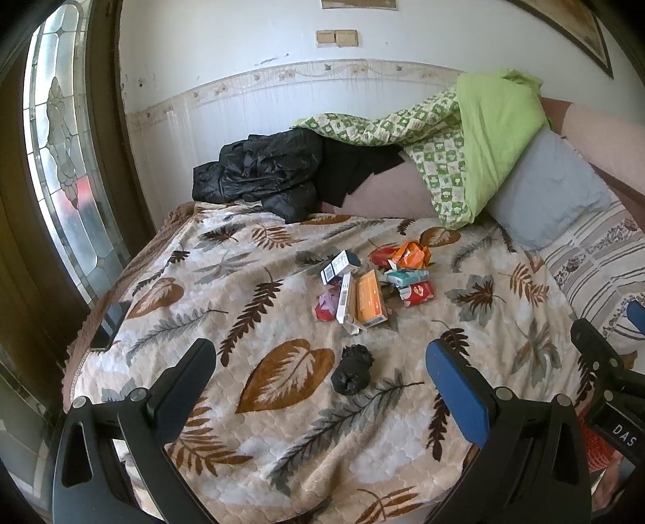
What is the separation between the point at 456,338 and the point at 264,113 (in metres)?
1.05

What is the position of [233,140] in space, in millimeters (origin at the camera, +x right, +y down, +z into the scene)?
(-394, -573, 958)

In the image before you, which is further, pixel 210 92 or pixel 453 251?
pixel 210 92

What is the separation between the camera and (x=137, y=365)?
33.6cm

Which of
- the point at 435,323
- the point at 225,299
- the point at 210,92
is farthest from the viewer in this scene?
the point at 210,92

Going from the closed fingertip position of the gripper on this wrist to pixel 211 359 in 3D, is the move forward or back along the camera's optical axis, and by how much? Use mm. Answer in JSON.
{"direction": "back", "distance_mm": 31}

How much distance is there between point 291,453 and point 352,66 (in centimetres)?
119.4

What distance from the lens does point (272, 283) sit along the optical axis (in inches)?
20.77

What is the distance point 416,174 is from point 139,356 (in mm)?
905

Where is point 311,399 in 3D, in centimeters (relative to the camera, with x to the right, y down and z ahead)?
(-1.5, 18.2, 31.0)

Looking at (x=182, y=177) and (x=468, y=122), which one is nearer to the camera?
(x=468, y=122)

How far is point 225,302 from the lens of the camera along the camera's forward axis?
45.9cm

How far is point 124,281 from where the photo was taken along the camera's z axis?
22.16 inches

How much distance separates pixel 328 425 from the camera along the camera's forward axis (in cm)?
27.4

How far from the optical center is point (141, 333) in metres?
0.40

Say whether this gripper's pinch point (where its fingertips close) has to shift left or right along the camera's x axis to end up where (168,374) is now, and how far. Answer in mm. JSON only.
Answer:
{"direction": "left", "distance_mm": 56}

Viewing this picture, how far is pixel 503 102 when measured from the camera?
444 mm

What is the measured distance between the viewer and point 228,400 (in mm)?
306

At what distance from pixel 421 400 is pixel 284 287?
0.33m

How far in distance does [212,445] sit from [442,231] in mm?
760

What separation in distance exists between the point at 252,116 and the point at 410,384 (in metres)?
1.10

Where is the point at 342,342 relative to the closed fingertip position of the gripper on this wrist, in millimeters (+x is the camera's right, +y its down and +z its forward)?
(35, 87, 264)

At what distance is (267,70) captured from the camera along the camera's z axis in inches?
30.51

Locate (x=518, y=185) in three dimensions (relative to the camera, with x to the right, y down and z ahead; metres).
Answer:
(0.587, -0.248, 0.536)

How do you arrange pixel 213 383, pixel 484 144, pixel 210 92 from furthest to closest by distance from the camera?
1. pixel 210 92
2. pixel 484 144
3. pixel 213 383

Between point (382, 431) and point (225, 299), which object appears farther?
point (225, 299)

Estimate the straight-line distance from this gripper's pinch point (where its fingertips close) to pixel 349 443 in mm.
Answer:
219
